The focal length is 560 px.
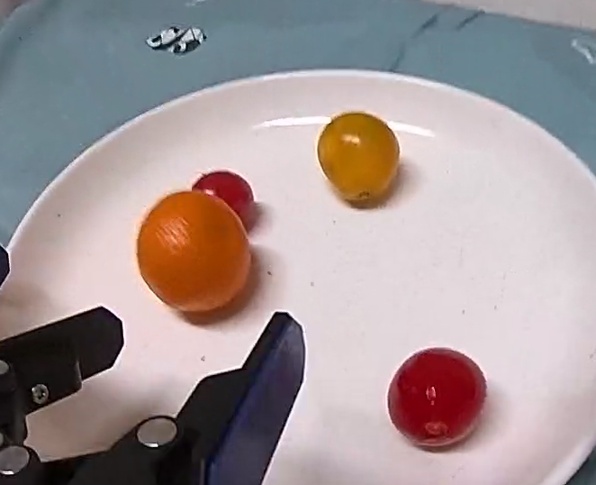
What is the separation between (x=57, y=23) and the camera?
0.50 metres

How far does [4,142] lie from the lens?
35.2cm

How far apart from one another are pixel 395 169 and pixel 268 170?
0.221ft

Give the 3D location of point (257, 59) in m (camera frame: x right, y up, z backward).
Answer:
(-0.032, 0.126, -0.378)

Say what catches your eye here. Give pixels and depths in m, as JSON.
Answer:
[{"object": "white plate", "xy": [537, 221], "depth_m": 0.216}]

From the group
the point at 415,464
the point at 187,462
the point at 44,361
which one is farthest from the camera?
the point at 415,464

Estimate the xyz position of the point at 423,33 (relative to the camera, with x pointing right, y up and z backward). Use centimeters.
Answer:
(8.7, 15.1, -37.4)

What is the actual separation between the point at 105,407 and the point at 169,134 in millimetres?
147

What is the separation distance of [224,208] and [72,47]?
13.14 inches

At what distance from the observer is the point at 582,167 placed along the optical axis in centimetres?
20.9

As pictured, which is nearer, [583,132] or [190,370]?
[190,370]

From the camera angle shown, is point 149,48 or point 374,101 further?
point 149,48

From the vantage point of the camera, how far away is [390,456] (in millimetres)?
168

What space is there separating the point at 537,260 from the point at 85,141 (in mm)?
276

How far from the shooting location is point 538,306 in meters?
0.19

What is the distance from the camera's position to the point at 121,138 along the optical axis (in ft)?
0.90

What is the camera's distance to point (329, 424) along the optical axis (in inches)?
7.12

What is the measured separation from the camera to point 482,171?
0.807ft
